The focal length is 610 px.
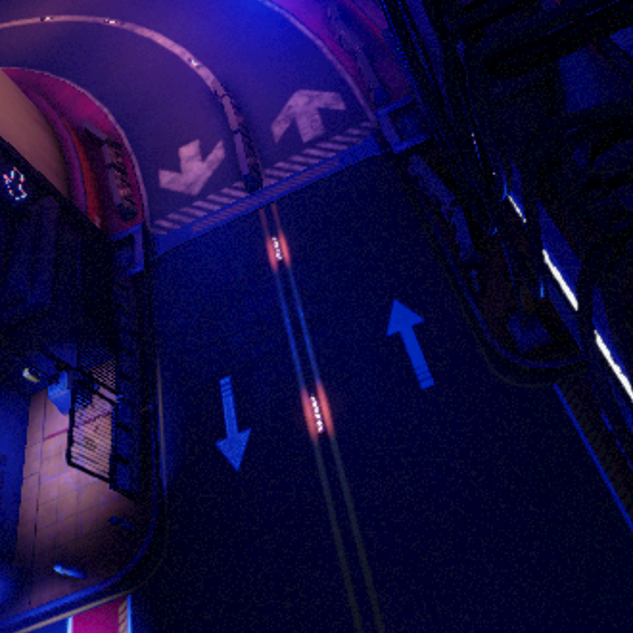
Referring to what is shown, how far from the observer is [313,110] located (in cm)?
2350

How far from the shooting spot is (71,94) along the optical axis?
31370 millimetres

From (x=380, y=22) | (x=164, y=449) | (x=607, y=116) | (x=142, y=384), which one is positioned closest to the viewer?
(x=607, y=116)

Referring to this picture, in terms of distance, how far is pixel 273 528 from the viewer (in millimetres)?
15875

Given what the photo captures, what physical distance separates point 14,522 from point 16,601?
2152 mm

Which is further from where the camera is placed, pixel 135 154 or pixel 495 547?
pixel 135 154

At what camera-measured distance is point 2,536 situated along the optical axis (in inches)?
710

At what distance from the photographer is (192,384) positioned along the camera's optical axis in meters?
19.1

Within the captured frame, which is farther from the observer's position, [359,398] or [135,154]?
[135,154]

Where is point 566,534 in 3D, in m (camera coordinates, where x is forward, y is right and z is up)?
(13.36, 5.25, -4.49)

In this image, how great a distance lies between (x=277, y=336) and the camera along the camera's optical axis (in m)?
18.7

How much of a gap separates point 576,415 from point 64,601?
13794 millimetres

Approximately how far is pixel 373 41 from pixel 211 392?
1552 centimetres

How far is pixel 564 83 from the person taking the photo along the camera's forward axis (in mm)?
13367

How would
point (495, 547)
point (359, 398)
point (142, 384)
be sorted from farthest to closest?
point (142, 384) > point (359, 398) > point (495, 547)

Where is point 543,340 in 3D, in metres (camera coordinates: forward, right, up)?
(15.12, 5.56, -0.52)

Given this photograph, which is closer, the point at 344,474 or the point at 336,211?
the point at 344,474

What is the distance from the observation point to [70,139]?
2658 cm

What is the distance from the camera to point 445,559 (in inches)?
552

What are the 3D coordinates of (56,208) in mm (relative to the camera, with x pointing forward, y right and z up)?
(19837, -8490, 3610)

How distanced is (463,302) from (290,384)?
5366 millimetres

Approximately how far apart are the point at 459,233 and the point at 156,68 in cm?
2048

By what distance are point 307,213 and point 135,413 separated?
8434 millimetres
